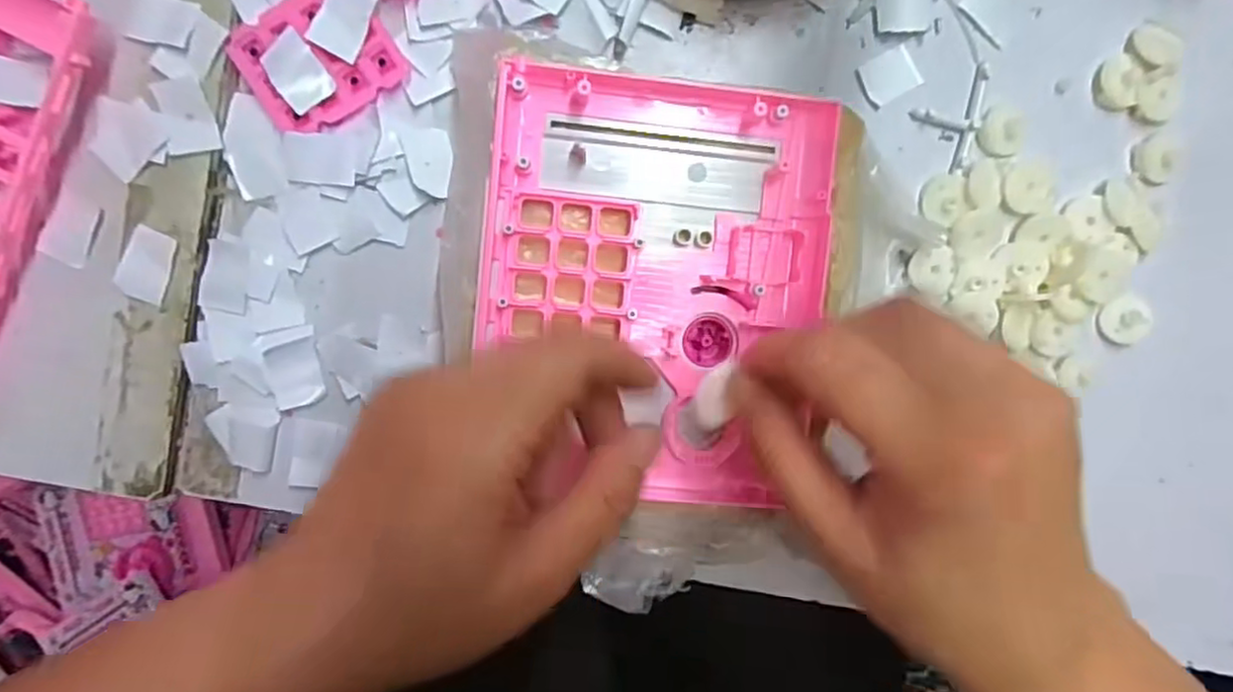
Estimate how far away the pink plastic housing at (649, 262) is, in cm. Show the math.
Endpoints: (689, 83), (646, 500)
True span ≈ 16.6 cm
Span in pixels = sqrt((689 - 646)^2 + (500 - 83)^2) = 419 px
Focal length ≈ 670 px
Depth = focal length * true span / span in pixels = 670 * 16.6 / 419 = 26.5 cm
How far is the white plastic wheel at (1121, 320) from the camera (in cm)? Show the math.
Endpoints: (1096, 320), (1153, 320)
True span ≈ 2.7 cm
Span in pixels = 1153 - 1096 = 57 px
Depth = focal length * true span / span in pixels = 670 * 2.7 / 57 = 31.7 cm
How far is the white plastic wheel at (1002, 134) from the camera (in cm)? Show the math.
Endpoints: (999, 104), (999, 157)
True span ≈ 2.4 cm
Span in pixels = 157 - 104 = 53 px
Depth = focal length * true span / span in pixels = 670 * 2.4 / 53 = 30.3 cm
